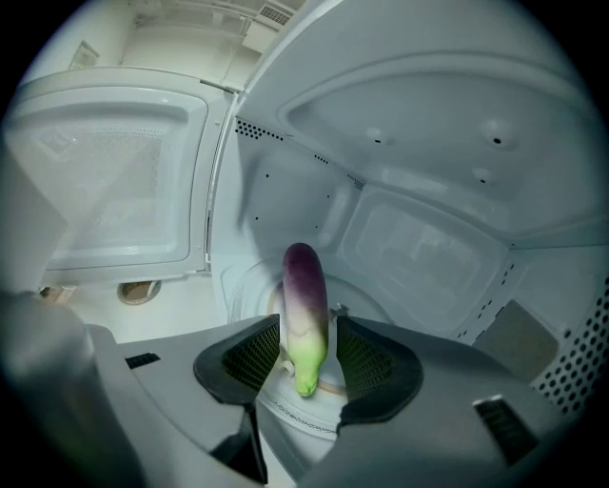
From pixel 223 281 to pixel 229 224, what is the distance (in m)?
0.074

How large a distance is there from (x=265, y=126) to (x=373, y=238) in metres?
0.262

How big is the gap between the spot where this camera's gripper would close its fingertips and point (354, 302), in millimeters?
118

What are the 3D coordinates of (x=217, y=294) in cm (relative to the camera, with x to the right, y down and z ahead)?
(-9.0, 5.0, 13.2)

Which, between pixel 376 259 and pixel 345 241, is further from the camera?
pixel 345 241

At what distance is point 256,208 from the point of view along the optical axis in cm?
20.2

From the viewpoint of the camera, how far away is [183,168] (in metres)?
0.118

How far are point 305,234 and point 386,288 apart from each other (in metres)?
0.185

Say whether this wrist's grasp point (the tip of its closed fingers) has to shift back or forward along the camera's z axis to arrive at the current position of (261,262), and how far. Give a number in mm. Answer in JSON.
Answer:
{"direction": "forward", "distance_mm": 101}

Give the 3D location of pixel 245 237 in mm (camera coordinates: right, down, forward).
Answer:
(-87, -12, 203)

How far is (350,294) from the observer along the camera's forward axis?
21.0 cm

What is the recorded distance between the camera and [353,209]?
0.294 metres

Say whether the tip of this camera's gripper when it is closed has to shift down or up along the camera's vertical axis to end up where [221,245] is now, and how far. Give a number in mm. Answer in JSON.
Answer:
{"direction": "up", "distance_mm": 54}

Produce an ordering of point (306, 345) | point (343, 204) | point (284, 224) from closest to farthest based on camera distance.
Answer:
point (306, 345)
point (284, 224)
point (343, 204)

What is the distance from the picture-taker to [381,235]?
262 mm

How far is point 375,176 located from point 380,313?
22.4 cm

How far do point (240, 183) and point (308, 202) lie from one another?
0.127m

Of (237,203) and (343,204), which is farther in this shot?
(343,204)

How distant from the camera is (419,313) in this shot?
0.586 feet

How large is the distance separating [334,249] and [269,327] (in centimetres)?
25.3

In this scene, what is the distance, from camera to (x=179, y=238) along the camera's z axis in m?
0.150

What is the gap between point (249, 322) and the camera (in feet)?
0.301

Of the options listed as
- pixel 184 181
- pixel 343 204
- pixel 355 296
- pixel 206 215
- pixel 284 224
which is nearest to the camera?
pixel 184 181

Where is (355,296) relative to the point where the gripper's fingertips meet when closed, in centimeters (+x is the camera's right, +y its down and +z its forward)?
(8.5, 2.5, 10.0)

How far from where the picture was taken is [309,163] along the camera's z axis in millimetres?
196

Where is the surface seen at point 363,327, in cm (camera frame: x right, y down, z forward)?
(3.8, 5.3, 8.2)
